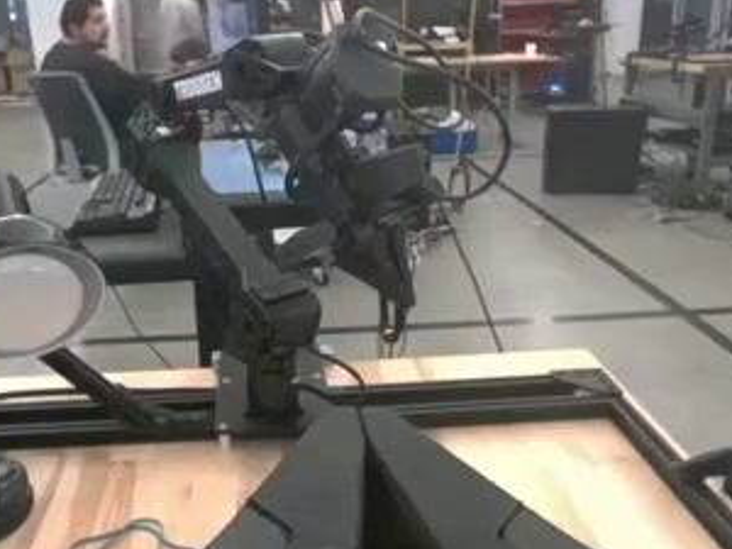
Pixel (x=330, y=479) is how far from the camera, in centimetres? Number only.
8.0
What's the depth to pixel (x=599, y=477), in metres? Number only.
0.776
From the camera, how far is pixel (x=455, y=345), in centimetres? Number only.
309.0
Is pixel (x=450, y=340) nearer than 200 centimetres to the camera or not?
no
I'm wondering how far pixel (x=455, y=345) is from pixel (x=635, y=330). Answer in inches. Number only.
29.5
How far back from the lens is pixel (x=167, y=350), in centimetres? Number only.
273.8
